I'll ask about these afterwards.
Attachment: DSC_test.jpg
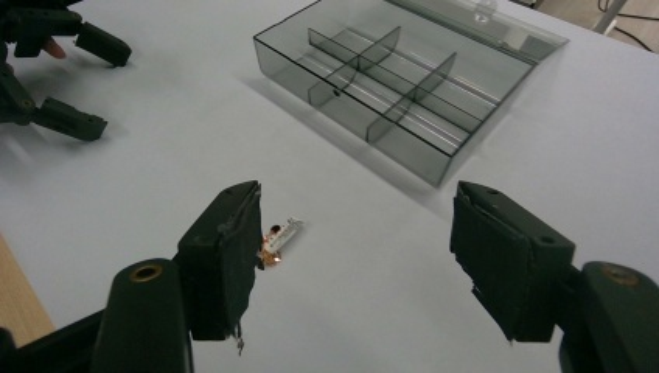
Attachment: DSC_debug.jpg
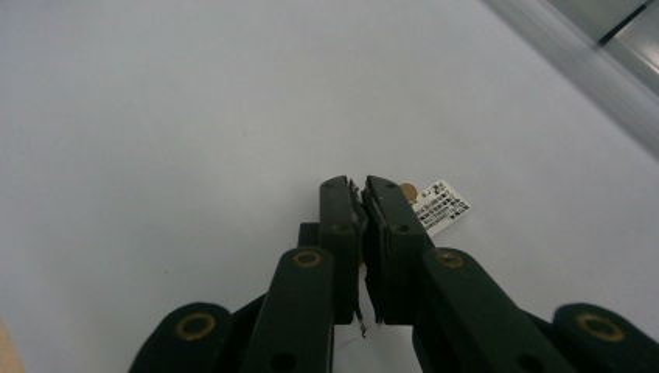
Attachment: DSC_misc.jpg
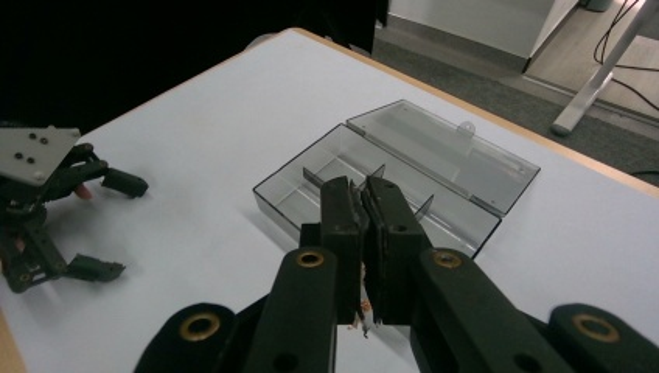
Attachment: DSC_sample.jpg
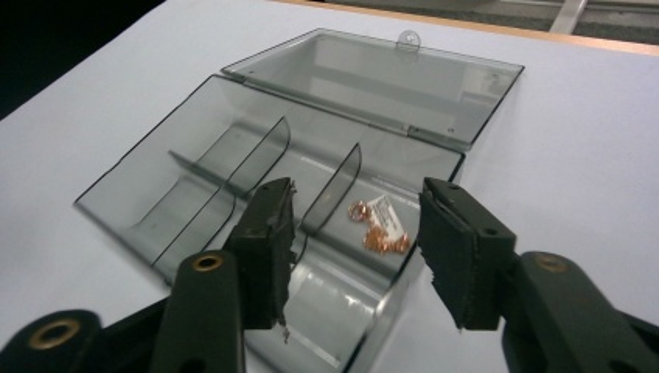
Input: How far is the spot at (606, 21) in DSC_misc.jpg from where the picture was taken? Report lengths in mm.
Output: 1889 millimetres
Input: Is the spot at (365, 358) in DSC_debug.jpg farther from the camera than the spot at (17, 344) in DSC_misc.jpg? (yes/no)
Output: no
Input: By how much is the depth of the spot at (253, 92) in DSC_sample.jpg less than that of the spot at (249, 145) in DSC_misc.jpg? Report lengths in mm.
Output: 183 millimetres
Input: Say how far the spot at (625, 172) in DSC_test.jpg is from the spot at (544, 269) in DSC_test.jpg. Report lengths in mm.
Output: 253 millimetres
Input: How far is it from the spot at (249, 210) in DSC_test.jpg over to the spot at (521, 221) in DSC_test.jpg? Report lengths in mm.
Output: 64 millimetres
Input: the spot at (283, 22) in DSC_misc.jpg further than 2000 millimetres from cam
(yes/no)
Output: no
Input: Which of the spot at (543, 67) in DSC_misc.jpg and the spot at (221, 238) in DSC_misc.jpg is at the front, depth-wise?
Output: the spot at (221, 238) in DSC_misc.jpg
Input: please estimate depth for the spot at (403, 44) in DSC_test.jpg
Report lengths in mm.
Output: 319 millimetres
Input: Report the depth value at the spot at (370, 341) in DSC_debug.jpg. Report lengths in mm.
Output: 97 millimetres
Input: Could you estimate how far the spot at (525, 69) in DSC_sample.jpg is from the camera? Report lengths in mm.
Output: 246 millimetres
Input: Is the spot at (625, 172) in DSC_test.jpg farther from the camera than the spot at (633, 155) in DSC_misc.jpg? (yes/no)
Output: no
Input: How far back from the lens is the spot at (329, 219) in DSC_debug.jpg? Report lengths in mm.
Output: 82 millimetres
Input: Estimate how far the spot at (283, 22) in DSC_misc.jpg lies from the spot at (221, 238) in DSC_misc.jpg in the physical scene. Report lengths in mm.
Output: 1274 millimetres
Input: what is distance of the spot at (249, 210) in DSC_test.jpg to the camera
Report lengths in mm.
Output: 85 millimetres
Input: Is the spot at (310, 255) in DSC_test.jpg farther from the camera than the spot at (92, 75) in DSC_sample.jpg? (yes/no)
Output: no
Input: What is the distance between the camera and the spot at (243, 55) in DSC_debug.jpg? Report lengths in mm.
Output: 133 millimetres
